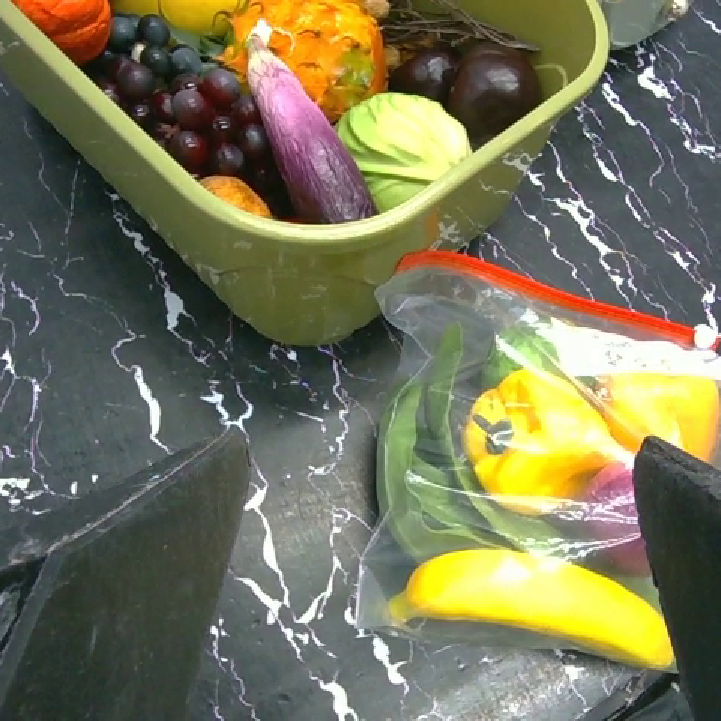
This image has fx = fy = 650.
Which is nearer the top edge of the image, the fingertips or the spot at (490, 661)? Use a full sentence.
The fingertips are nearer the top of the image than the spot at (490, 661).
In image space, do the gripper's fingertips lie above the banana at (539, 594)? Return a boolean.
True.
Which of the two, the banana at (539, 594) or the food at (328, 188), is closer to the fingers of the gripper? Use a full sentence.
Out of the banana at (539, 594) and the food at (328, 188), the TCP is closer to the banana.
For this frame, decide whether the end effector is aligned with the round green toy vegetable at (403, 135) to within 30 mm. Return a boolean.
false
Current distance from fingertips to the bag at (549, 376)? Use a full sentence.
The gap from the gripper tips to the bag at (549, 376) is around 224 mm.
